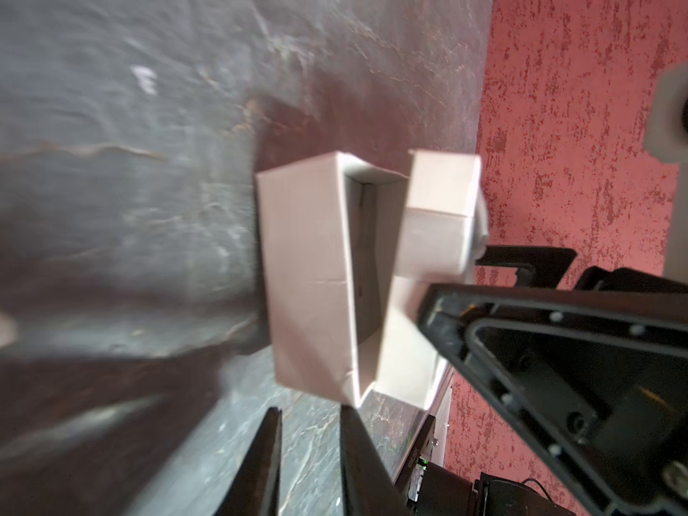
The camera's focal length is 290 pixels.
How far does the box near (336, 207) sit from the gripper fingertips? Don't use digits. seven centimetres
